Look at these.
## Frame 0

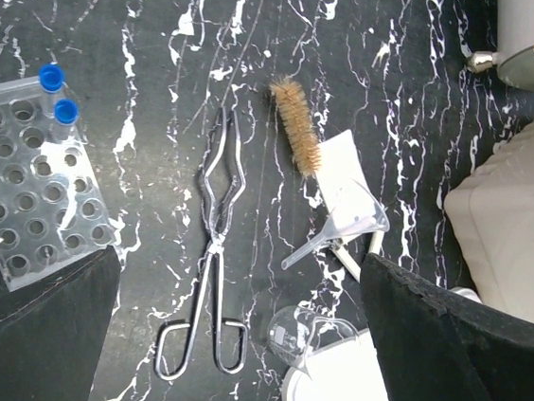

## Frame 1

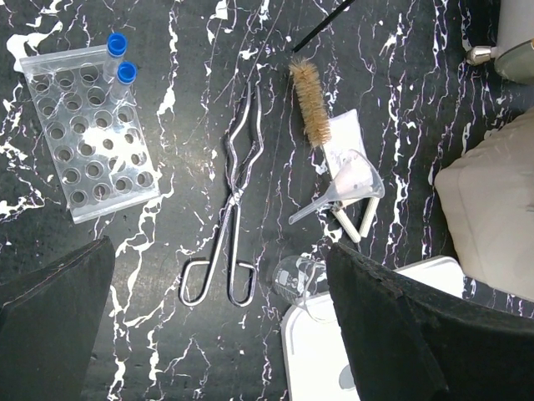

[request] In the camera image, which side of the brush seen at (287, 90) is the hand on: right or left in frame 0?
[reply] Left
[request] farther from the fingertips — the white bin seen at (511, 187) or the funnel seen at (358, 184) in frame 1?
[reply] The white bin
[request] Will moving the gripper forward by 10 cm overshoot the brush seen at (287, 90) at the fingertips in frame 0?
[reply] No
